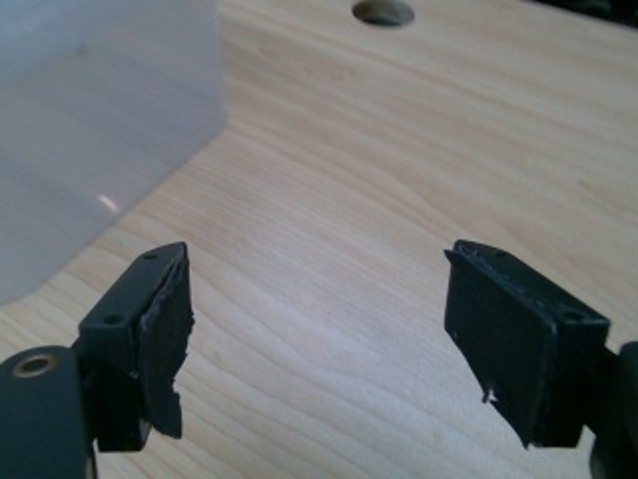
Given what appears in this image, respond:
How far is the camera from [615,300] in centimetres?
20.4

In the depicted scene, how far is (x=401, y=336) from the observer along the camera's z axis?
0.610 ft

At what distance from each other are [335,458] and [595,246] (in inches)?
6.36

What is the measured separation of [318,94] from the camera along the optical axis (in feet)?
0.916

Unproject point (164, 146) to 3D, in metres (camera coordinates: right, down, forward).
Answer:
(-0.084, -0.051, 0.230)

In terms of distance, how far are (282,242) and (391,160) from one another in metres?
0.083

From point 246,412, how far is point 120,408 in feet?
0.340

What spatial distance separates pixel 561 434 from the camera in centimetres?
7.3

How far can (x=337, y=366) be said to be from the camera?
176 mm

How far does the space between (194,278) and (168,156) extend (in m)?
0.077

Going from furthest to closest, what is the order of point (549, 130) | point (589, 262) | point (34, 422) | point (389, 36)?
point (389, 36)
point (549, 130)
point (589, 262)
point (34, 422)

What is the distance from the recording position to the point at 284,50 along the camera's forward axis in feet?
0.995

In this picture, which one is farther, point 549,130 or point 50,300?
point 549,130

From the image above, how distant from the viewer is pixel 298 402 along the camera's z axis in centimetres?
16.6

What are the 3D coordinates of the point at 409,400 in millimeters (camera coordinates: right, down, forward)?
(35, 62, 171)

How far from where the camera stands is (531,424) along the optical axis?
7.4cm

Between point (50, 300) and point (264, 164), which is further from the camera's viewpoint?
point (264, 164)

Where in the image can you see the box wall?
(10, 128)
